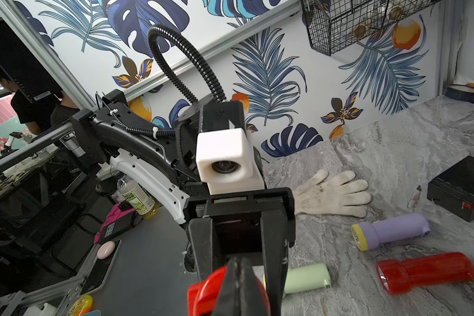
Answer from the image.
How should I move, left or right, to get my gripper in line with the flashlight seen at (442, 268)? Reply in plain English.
Measured against the claw, the flashlight seen at (442, 268) lies right.

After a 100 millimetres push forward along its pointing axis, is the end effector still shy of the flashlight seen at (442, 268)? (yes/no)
yes

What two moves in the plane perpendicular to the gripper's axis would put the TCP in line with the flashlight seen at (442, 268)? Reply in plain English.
The sideways and vertical offset from the gripper's axis to the flashlight seen at (442, 268) is 302 millimetres right and 195 millimetres down.

